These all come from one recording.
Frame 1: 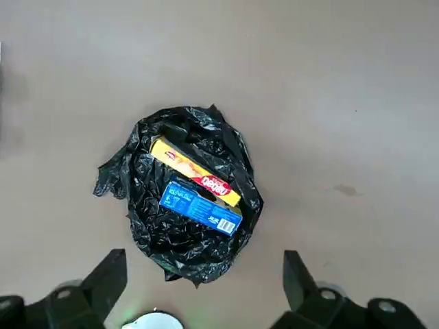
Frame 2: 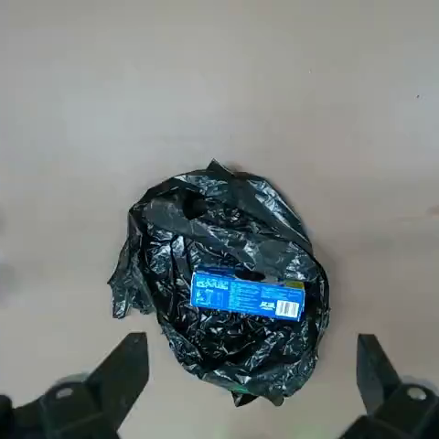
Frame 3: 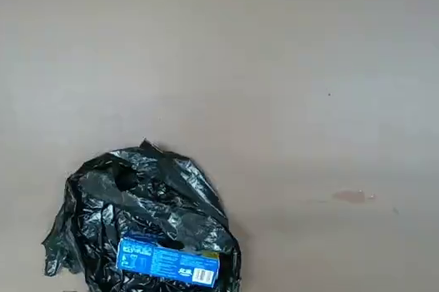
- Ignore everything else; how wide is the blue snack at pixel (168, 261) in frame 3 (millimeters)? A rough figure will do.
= 51
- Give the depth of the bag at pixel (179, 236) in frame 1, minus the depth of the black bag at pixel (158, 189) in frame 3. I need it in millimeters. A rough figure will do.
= 121
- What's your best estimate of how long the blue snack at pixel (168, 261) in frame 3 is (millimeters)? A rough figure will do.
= 177
